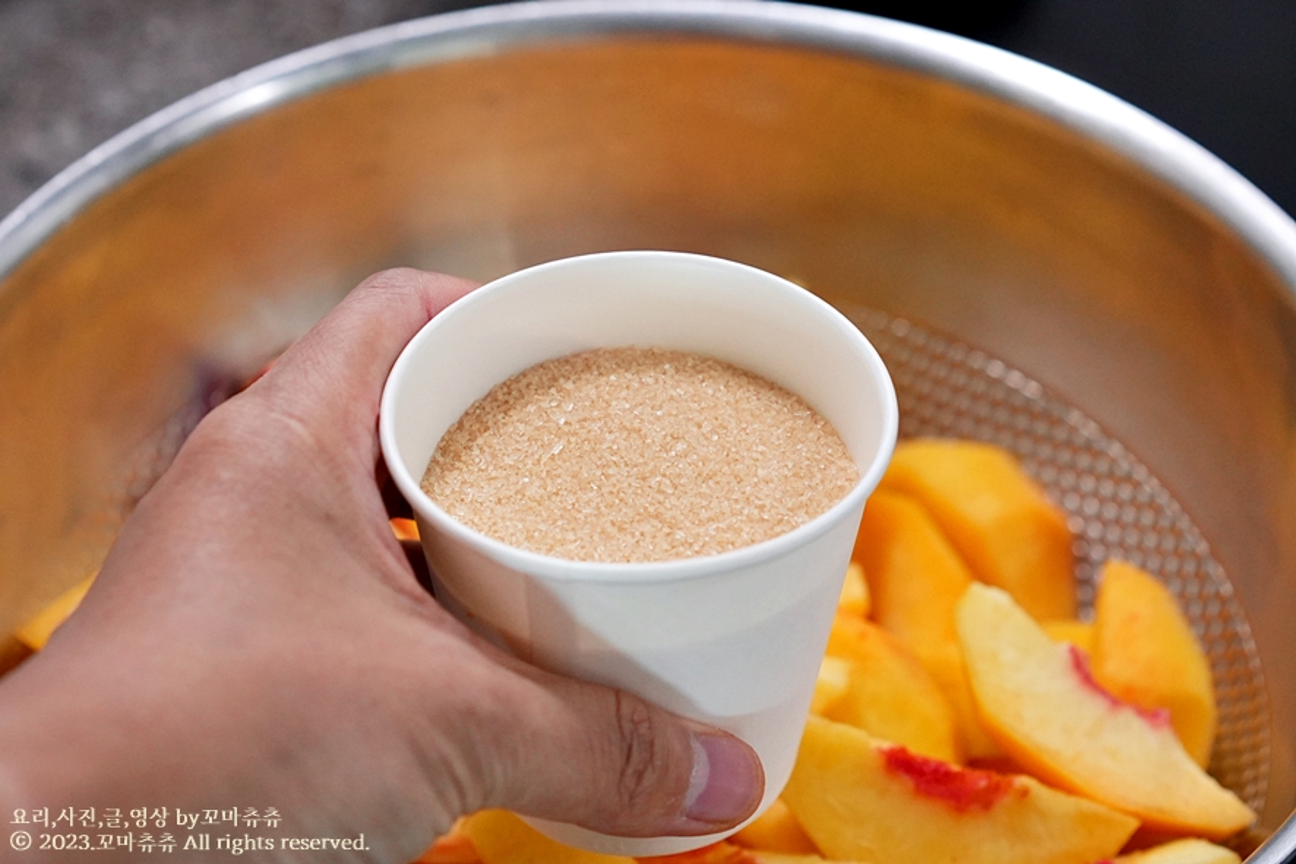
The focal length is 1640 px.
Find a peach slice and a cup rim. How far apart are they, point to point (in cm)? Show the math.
Peach slice: pixel (1083, 725), depth ≈ 29.9 cm
Cup rim: pixel (634, 566), depth ≈ 21.7 cm
Offset across the image ≈ 8.9 cm
Depth offset = 29.9 - 21.7 = 8.2 cm
Distance = √(offset across the image² + depth offset²) = √(8.9² + 8.2²) = 12.1 cm
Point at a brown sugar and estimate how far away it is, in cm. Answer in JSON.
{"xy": [637, 459], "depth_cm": 24.6}
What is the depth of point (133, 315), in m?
0.343
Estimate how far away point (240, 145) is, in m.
0.346
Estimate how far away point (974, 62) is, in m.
0.341
